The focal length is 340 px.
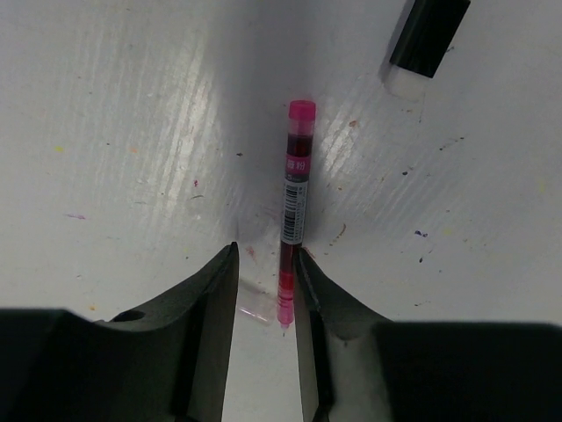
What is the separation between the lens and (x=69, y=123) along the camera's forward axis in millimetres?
127

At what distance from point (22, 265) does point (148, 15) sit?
0.133 meters

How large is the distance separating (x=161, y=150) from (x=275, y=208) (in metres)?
0.052

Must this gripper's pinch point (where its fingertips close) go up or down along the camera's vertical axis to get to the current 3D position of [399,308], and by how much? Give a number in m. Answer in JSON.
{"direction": "down", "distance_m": 0.033}

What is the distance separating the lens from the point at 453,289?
176 millimetres

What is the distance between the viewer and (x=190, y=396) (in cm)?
7.1

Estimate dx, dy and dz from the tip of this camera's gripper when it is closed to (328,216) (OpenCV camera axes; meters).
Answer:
(0.027, -0.016, 0.002)

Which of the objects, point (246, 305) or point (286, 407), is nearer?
point (246, 305)

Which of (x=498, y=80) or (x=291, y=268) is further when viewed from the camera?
(x=291, y=268)

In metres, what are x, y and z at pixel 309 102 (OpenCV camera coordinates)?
(0.011, -0.039, 0.122)

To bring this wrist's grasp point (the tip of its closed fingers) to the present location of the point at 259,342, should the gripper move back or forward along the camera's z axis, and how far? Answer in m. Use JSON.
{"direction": "forward", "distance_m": 0.046}

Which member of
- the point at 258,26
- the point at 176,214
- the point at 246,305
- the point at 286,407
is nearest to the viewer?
the point at 258,26

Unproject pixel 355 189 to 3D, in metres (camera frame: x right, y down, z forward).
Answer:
(0.032, -0.010, 0.144)

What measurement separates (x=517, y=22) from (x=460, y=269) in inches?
4.23

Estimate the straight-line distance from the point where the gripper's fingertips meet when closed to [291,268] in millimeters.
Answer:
17

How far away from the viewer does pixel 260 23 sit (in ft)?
0.363

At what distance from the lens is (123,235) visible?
0.155 m

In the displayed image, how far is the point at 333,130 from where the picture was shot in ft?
0.427

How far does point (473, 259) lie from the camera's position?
0.165m

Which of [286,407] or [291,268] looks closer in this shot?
[291,268]

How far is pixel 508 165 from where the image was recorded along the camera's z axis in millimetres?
139

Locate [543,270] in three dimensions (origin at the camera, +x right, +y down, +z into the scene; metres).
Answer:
(0.132, 0.028, 0.170)

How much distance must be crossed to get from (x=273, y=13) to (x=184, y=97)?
1.63 inches

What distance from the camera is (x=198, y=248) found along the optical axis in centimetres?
15.9

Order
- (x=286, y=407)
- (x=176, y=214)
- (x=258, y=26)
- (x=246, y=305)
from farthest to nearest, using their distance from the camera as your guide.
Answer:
1. (x=286, y=407)
2. (x=246, y=305)
3. (x=176, y=214)
4. (x=258, y=26)

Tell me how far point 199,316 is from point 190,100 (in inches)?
3.15

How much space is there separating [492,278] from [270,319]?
0.116 m
